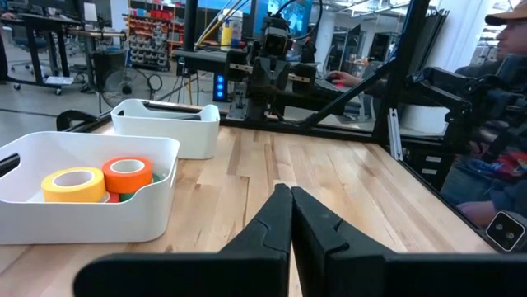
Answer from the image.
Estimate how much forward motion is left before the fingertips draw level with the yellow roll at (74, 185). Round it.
Looks like 18 centimetres.

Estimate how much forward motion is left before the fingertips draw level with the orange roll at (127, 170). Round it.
Looks like 23 centimetres.

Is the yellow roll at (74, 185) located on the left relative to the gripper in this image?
Yes

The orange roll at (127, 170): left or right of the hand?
Left, no doubt.

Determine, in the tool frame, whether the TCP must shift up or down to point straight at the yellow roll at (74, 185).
It's down in the gripper's frame.

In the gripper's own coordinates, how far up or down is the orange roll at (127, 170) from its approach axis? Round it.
Move the gripper 9 centimetres down.

